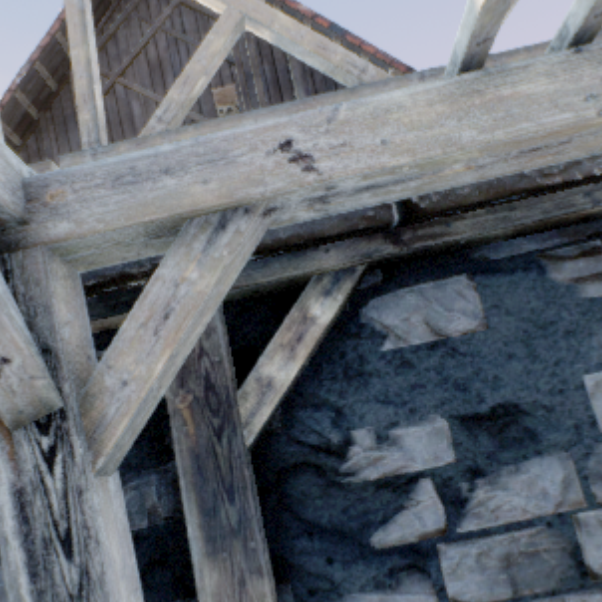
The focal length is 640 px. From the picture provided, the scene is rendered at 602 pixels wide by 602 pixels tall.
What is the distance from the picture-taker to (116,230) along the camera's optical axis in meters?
1.72

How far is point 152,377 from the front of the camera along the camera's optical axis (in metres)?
1.66

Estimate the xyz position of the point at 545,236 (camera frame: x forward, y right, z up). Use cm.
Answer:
(262, 96, 23)

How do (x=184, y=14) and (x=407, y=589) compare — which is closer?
(x=407, y=589)

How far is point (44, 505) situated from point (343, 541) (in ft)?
3.63

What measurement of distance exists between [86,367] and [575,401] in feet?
5.67

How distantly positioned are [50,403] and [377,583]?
4.27 ft

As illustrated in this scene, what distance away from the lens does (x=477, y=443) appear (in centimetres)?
232

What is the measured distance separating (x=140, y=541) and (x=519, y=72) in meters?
1.93

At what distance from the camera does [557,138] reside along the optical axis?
180 centimetres

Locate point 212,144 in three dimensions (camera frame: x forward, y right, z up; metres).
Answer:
(1.76, -0.23, 0.39)

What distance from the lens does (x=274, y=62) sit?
918cm

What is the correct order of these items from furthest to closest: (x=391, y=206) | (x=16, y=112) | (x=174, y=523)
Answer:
1. (x=16, y=112)
2. (x=391, y=206)
3. (x=174, y=523)

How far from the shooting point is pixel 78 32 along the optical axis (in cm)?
277

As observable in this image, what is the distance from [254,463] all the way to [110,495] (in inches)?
29.3

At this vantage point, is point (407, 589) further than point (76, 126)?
No

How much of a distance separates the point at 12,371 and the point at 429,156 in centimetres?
117

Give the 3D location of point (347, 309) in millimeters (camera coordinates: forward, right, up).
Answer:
(2561, 184, -53)

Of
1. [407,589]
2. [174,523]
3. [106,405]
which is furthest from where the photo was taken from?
[174,523]

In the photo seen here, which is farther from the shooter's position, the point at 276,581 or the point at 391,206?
the point at 391,206

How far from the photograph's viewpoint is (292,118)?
1768 millimetres

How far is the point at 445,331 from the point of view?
2.49 meters

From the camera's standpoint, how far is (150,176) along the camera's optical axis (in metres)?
1.75
